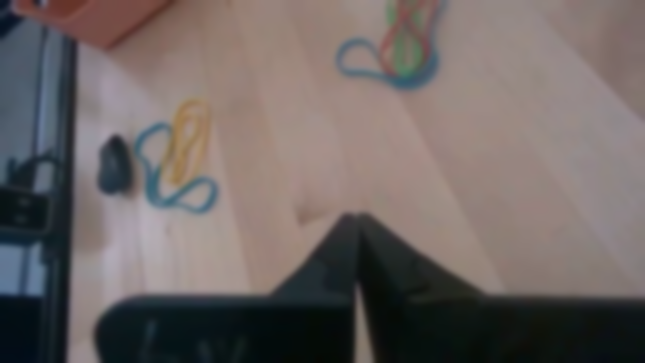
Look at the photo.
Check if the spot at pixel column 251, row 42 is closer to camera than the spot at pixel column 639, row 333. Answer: No.
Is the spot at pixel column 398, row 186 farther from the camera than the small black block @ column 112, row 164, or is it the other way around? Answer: small black block @ column 112, row 164
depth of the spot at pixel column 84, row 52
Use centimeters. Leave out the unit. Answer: 42.4
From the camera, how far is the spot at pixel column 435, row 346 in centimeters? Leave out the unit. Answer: 4.8
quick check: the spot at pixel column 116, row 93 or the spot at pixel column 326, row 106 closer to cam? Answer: spot at pixel column 326, row 106
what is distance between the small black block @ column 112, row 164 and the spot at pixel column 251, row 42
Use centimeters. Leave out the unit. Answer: 16.8
